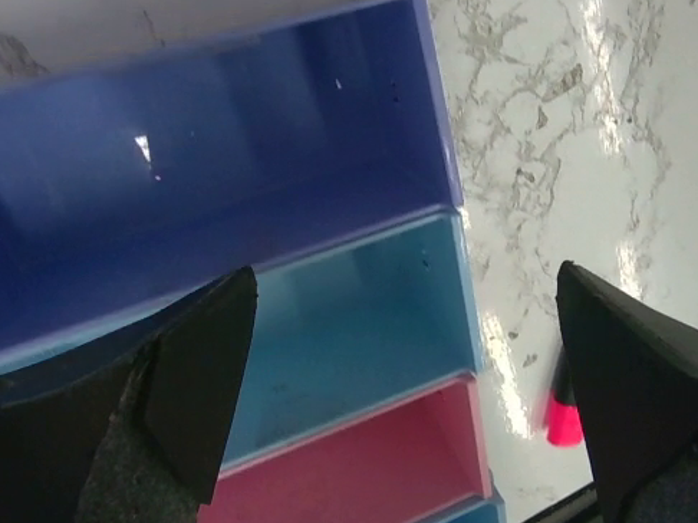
In the photo, does the pink tray at 365,479 appear to the left of the hand? True or false?
Answer:
True.
